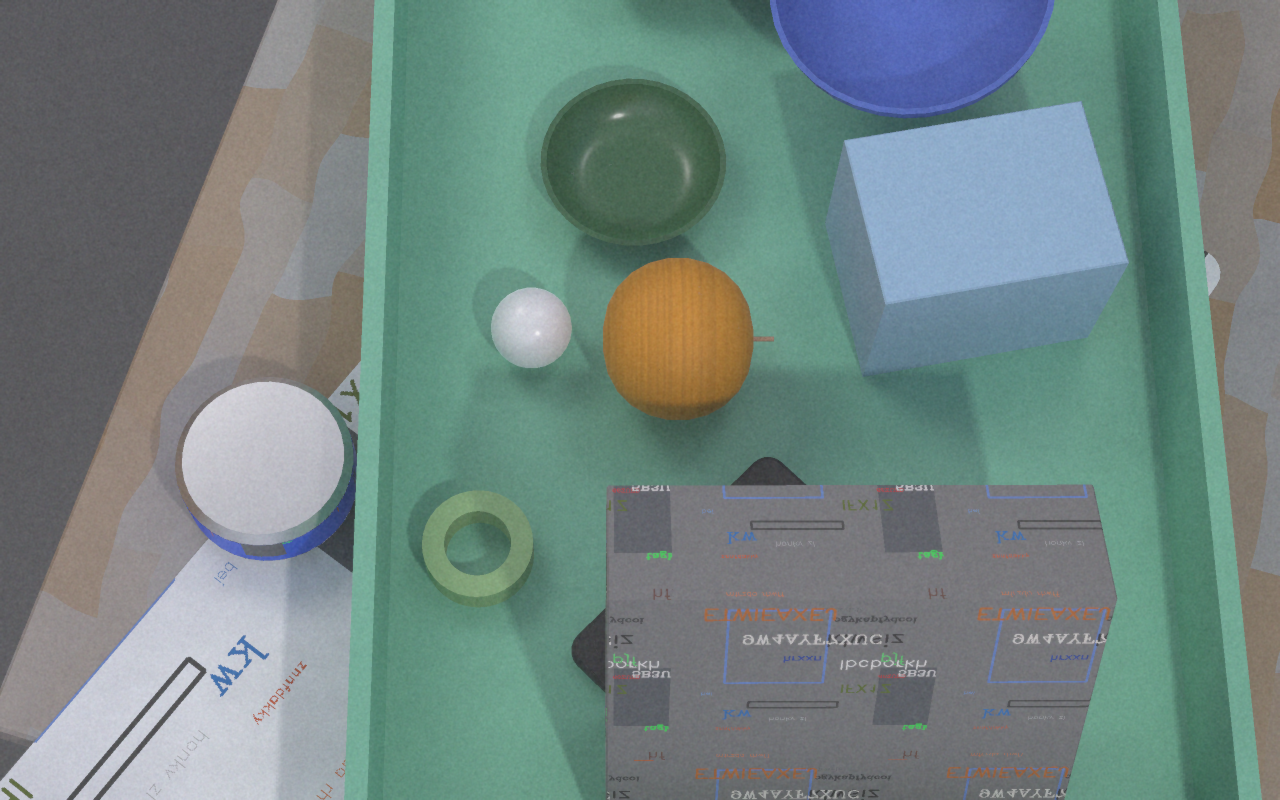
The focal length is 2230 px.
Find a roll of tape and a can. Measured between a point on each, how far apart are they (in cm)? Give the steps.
Roll of tape: at (463, 516), depth ≈ 107.0 cm
Can: at (267, 468), depth ≈ 106.0 cm
Offset in the image plane ≈ 9.5 cm
Depth offset = 107.0 - 106.0 = 1.0 cm
Total distance = sqrt(offset in the image plane^2 + depth offset^2) = sqrt(9.5^2 + 1.0^2) = 9.6 cm
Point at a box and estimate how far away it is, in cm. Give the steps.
Position in the image: (973, 238)
Opposite edges: (835, 261), (1113, 213)
Size in pixels = sqrt((1113 - 835)^2 + (261 - 213)^2) = 282 px
Real size ≈ 14.4 cm
Distance = focal length * real size / size in pixels = 2230 * 14.4 / 282 = 113.9 cm
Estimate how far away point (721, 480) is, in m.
1.096
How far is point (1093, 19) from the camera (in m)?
1.191
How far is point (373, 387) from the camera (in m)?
1.033
